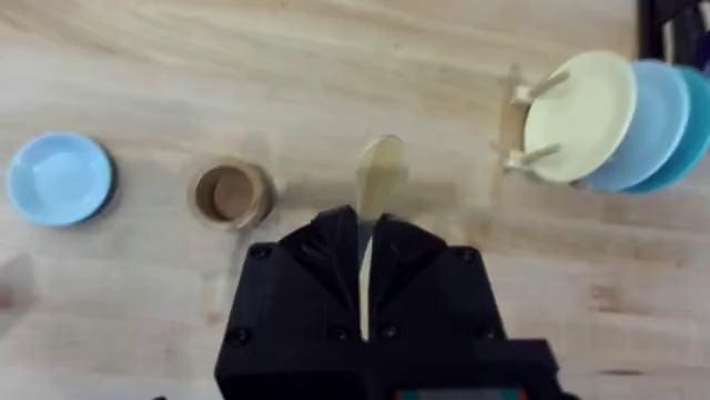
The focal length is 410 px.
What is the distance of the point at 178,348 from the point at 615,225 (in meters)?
0.446

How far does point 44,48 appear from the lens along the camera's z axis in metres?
0.360

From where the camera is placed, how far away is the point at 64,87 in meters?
0.360

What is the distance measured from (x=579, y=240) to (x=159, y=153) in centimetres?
42.1

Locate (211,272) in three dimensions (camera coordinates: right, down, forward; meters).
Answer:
(-0.133, 0.070, 0.363)

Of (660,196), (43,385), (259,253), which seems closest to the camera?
(259,253)

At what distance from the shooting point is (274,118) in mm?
385

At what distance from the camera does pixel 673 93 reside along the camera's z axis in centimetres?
32.2

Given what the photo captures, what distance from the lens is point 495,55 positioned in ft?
1.399

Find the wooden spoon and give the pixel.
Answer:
[378,177]

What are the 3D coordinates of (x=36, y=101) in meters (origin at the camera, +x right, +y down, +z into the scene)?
(-0.284, -0.081, 0.355)

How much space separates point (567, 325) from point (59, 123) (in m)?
0.515

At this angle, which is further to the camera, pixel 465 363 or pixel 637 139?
pixel 637 139

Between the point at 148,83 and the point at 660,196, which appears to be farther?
the point at 660,196

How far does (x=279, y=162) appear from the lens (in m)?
0.382

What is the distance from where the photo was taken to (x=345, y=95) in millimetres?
398

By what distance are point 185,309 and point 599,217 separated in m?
0.418

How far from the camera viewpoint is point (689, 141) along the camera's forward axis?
32.4cm
